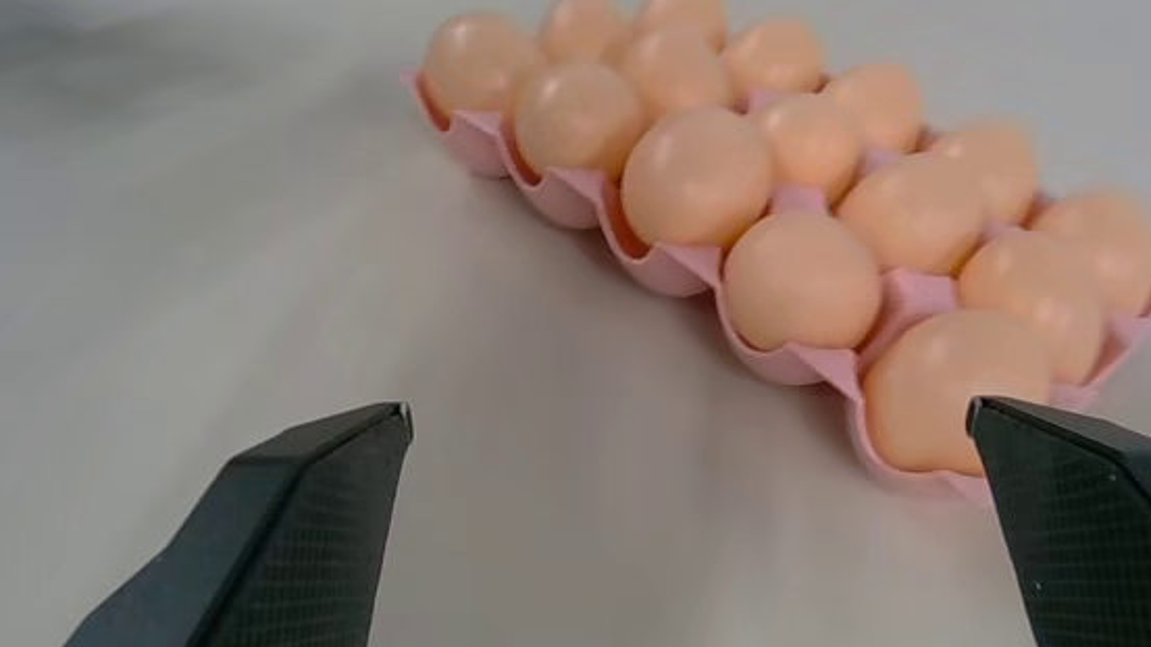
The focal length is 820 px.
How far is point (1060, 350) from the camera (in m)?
0.19
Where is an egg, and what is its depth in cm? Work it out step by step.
Location: (960, 354)
Edge pixels: (886, 461), (1024, 323)
Apparent size = √((1024 - 886)² + (461 - 323)²) = 195 px
Actual size ≈ 4.5 cm
Depth = focal length × actual size / apparent size = 820 × 4.5 / 195 = 18.9 cm
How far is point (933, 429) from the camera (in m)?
0.19
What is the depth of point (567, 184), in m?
0.24
